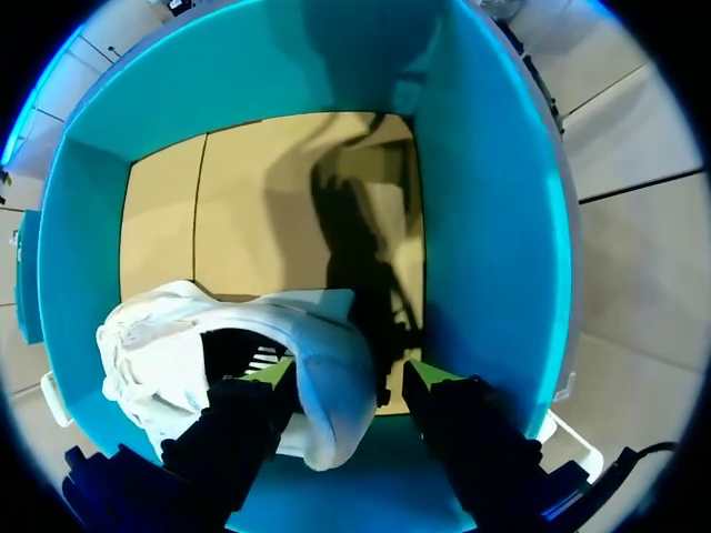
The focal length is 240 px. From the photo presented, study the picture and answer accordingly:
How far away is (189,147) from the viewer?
0.606 feet

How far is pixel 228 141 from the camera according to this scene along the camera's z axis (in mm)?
185

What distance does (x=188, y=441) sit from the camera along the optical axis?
0.043m

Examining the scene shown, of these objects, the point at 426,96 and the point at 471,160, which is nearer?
the point at 471,160

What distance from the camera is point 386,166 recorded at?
18.5 centimetres

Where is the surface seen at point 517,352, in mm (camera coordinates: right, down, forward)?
(61, 30, 69)

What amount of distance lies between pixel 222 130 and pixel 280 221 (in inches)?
5.15

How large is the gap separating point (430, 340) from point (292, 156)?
0.639 feet

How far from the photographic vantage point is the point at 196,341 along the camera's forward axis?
0.312ft

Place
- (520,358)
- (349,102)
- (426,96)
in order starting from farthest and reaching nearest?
1. (349,102)
2. (426,96)
3. (520,358)

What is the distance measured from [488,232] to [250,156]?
0.203 metres

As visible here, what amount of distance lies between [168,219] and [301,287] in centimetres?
16.7

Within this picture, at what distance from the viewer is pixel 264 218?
0.186 meters

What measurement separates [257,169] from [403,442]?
0.263 m

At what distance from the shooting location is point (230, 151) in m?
0.185

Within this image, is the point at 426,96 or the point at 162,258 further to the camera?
the point at 162,258

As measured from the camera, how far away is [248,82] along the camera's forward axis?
127 mm

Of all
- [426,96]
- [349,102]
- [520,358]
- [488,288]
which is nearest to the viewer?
[520,358]

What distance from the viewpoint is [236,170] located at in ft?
0.609

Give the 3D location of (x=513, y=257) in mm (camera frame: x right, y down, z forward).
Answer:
(60, -6, 74)

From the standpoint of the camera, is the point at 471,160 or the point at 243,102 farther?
the point at 243,102

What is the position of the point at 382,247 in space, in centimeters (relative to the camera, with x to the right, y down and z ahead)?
(2.3, -2.0, 18.6)

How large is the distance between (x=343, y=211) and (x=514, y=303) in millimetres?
145
